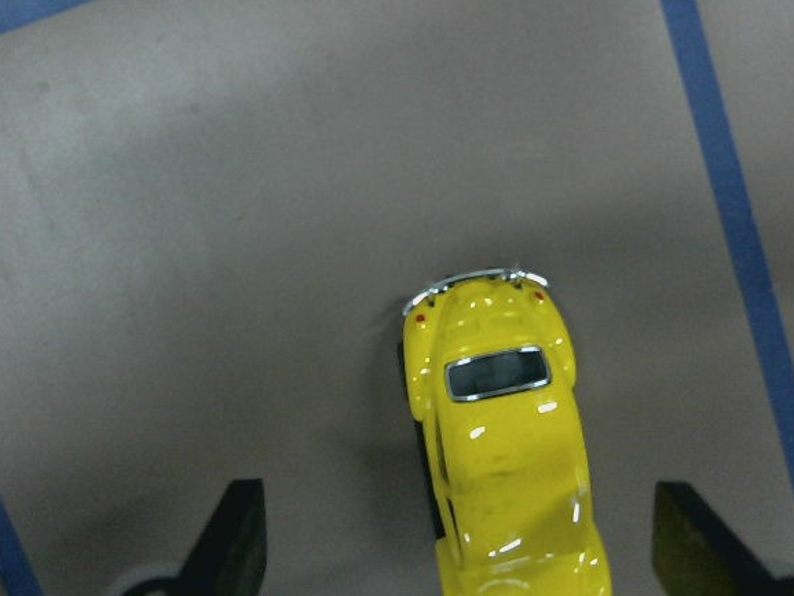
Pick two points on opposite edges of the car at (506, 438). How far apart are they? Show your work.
Physical span ~ 4.2 cm
Edges: (423, 452), (581, 427)
Span in the image = sqrt((581 - 423)**2 + (452 - 427)**2) = 160 px
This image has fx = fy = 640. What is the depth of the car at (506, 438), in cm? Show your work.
Distance = focal length * physical span / span in the image = 640 * 4.2 / 160 = 16.8 cm
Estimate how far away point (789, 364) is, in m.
0.195
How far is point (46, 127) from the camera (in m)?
0.177
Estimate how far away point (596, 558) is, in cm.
16.9
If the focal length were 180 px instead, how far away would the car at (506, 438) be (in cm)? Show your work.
Distance = focal length * physical span / span in the image = 180 * 4.2 / 160 = 4.7 cm
